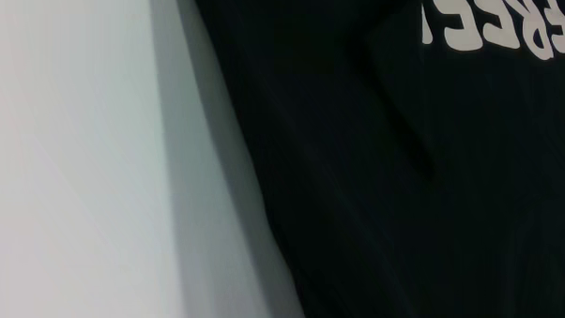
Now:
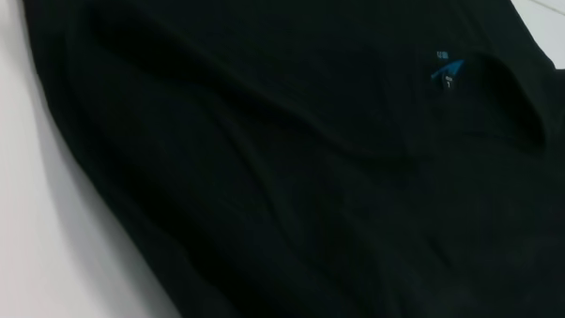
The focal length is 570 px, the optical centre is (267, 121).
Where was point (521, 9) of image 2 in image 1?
out of view
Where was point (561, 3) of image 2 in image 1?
out of view
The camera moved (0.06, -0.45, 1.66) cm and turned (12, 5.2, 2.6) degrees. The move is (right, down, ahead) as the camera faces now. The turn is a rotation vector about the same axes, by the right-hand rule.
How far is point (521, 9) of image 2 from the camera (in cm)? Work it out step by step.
Match in image 1: out of view, so can't triangulate
Estimated depth ≈ 59.7 cm
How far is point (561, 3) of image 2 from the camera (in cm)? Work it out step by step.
Match in image 1: out of view, so can't triangulate
Estimated depth ≈ 72.0 cm
